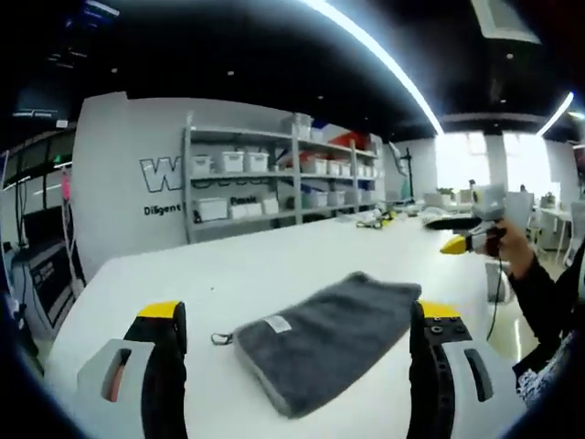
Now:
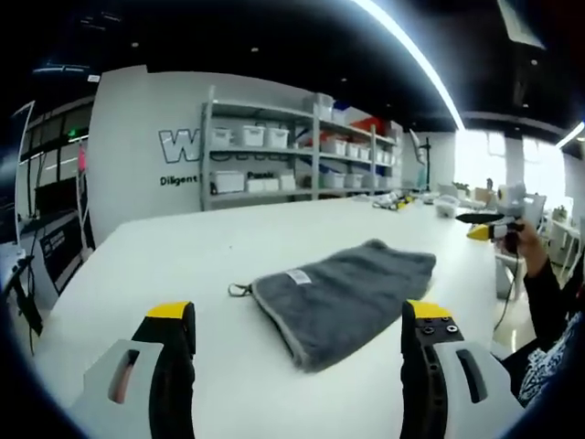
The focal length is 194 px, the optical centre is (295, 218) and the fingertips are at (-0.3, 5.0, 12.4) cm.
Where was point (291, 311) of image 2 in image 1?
[270, 364]
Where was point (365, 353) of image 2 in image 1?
[346, 398]
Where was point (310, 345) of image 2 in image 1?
[290, 396]
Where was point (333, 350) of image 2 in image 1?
[314, 399]
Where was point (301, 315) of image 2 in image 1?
[281, 368]
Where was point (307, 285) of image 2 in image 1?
[287, 333]
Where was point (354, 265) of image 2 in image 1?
[335, 305]
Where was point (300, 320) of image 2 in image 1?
[280, 373]
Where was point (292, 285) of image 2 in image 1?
[272, 335]
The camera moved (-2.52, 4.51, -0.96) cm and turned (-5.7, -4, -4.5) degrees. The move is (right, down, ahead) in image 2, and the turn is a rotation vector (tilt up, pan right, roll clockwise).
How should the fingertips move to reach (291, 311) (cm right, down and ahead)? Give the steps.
Same point in image 1: (270, 364)
Lens distortion: too large to triangulate
Estimated depth ≈ 22.4 cm
Right of the camera ≈ -0.6 cm
Down from the camera ≈ 11.7 cm
Offset = (right, down, depth) − fingertips = (-0.6, 11.7, 22.4) − (-0.3, 5.0, 12.4) = (-0.3, 6.7, 10.0) cm
Would the fingertips close on that exact spot? no
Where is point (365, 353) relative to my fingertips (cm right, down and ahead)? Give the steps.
Same point in image 1: (346, 398)
Lens distortion: too large to triangulate
Estimated depth ≈ 17.8 cm
Right of the camera ≈ 8.3 cm
Down from the camera ≈ 16.0 cm
Offset = (right, down, depth) − fingertips = (8.3, 16.0, 17.8) − (-0.3, 5.0, 12.4) = (8.6, 11.0, 5.4) cm
Would the fingertips close on that exact spot? no
